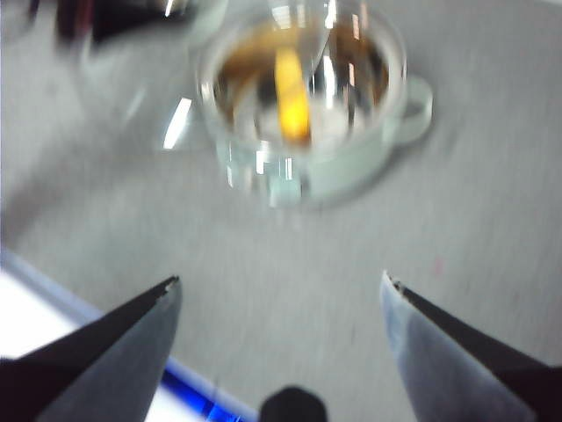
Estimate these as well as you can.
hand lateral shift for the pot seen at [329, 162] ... 0.045 m to the right
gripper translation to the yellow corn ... 0.006 m to the right, 0.029 m up and 0.403 m forward
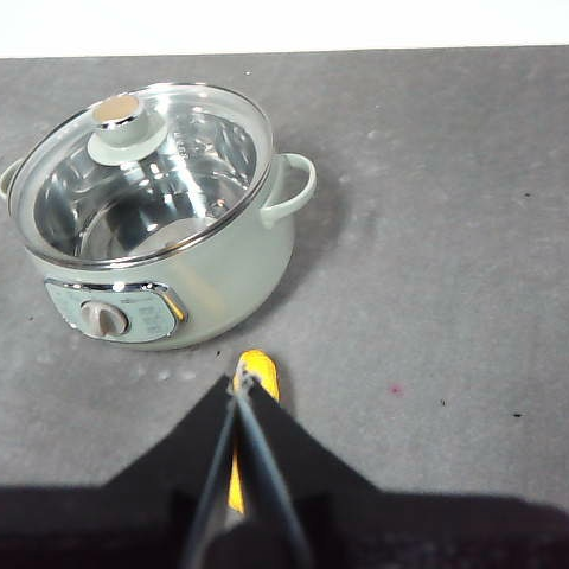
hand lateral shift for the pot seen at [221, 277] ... 0.017 m to the left
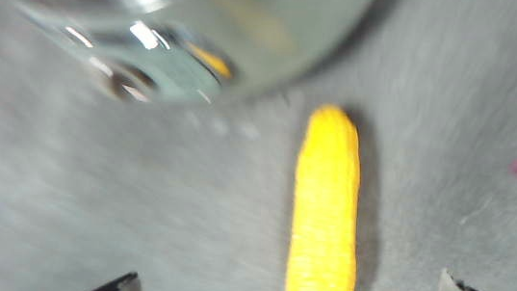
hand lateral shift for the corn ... 0.015 m to the right
